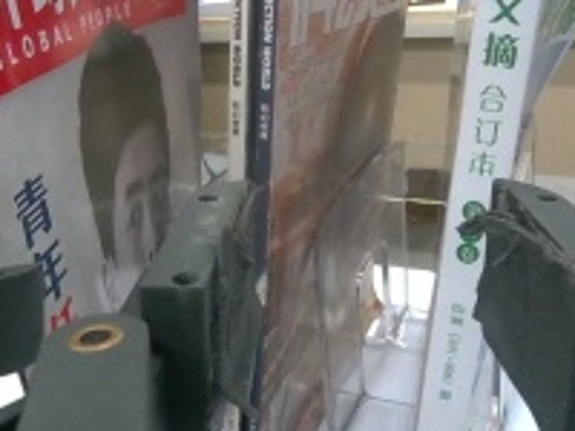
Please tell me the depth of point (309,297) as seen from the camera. Around 285 mm
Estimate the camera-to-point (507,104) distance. Around 171 mm
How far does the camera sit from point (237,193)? Around 101 mm
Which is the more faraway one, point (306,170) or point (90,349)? Point (306,170)
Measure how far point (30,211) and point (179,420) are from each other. Around 119 mm
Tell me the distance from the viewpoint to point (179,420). Around 77 mm
